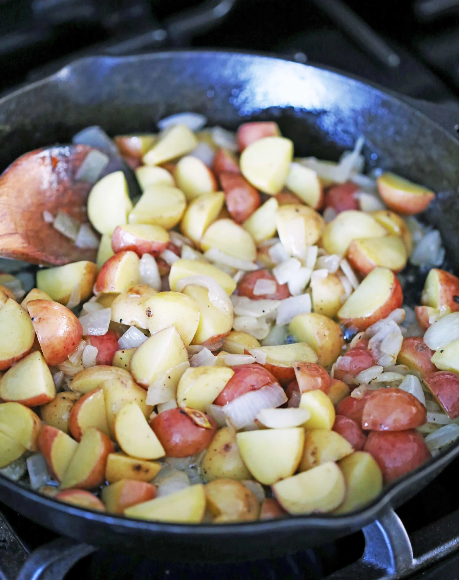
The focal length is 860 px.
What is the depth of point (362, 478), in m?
0.418
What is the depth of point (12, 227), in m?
0.527
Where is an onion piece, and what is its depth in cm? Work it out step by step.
Location: (253, 405)
Edges: (226, 418), (283, 390)
Size in the image = sqrt((283 - 226)^2 + (418 - 390)^2) = 64 px
Real size ≈ 3.3 cm
Depth = focal length * real size / size in the image = 860 * 3.3 / 64 = 44.3 cm
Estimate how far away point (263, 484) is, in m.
0.431
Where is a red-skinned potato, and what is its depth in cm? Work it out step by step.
Location: (397, 452)
Edges: (364, 449), (430, 454)
Size in the image = sqrt((430 - 364)^2 + (454 - 449)^2) = 66 px
Real size ≈ 3.3 cm
Depth = focal length * real size / size in the image = 860 * 3.3 / 66 = 43.0 cm
